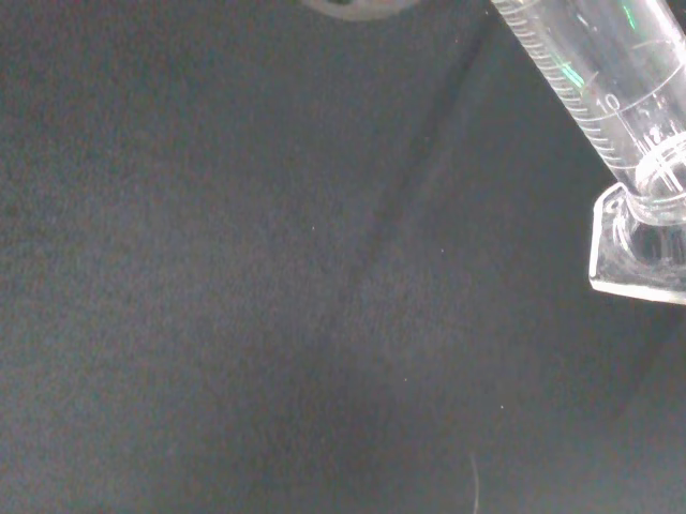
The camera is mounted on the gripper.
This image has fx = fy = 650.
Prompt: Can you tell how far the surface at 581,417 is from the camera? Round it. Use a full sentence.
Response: The camera sees the surface at 581,417 at a depth of 42 cm.

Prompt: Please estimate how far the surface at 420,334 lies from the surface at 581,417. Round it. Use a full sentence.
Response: The distance of the surface at 420,334 from the surface at 581,417 is about 14 cm.

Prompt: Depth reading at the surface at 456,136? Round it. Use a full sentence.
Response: Measured from the camera, the surface at 456,136 is 32 cm away.

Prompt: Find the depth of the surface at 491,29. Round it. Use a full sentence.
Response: The z-distance from the camera to the surface at 491,29 is 31 cm.

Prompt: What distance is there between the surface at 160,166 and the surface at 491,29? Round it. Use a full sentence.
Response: The surface at 491,29 lies at a distance from the surface at 160,166 of about 16 cm.

